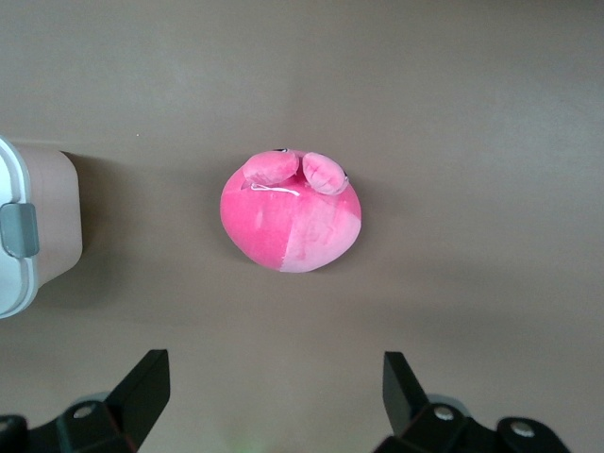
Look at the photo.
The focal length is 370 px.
on the wrist cam picture how far up or down is the toy at pixel 290,207 from where the fingers aim -> Up by 5.3cm.
How far is the lid at pixel 20,247 in front of your fingers, counting only the direction they point? -> ~27.7cm.
What's the left-right and up-down distance between where the gripper is pointing and the lid at pixel 20,247? -> Left by 32.9cm; up by 0.4cm.
How far forward must the end effector still travel before its fingertips come level with the toy at pixel 290,207? -> ~26.8cm.
